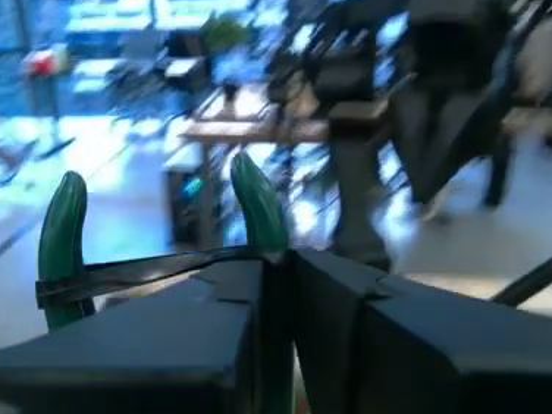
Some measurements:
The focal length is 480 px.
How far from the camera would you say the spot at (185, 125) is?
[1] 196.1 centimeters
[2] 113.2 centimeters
[1]
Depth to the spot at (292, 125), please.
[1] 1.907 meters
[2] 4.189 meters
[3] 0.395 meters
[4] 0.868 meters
[1]
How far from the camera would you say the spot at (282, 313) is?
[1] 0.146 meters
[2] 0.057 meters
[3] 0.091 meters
[3]
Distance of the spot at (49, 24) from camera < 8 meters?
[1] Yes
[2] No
[1]
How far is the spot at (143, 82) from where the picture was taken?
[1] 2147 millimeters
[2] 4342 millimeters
[2]
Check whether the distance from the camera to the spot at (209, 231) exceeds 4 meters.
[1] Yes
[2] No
[2]
